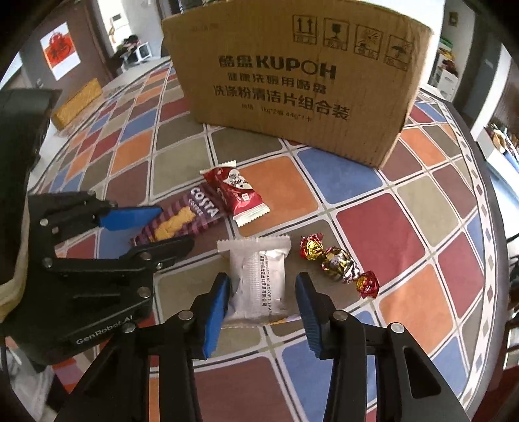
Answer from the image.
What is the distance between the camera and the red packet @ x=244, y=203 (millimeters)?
144
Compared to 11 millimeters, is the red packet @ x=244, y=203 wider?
Yes.
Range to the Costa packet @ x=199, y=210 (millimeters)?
154
